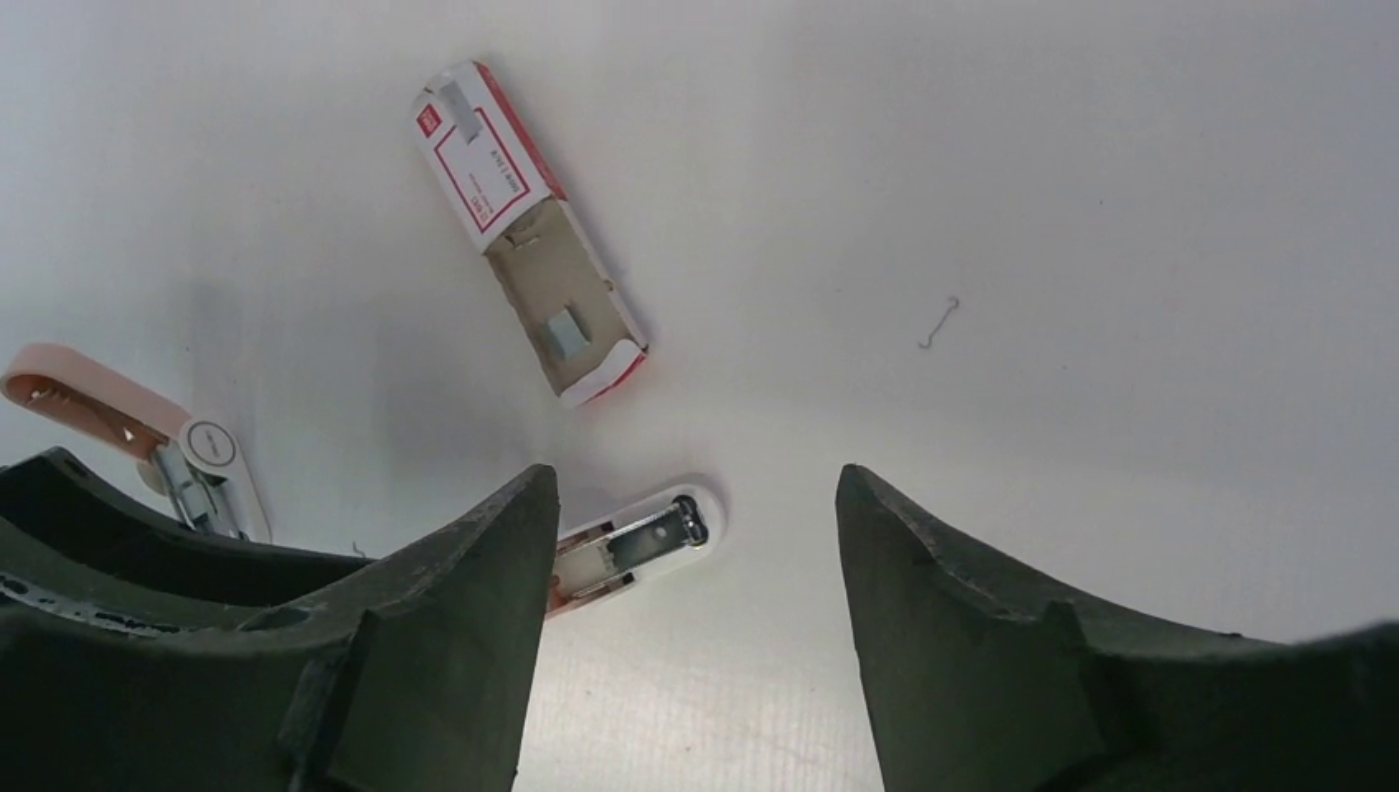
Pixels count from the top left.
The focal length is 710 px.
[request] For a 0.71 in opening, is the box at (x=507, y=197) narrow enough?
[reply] no
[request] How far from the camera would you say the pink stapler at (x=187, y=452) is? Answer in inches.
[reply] 11.0 in, roughly.
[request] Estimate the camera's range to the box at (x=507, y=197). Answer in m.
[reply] Roughly 0.263 m.
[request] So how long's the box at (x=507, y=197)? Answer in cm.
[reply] Roughly 13.9 cm at its longest.
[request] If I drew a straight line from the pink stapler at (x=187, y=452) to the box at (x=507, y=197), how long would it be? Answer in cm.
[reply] roughly 16.6 cm
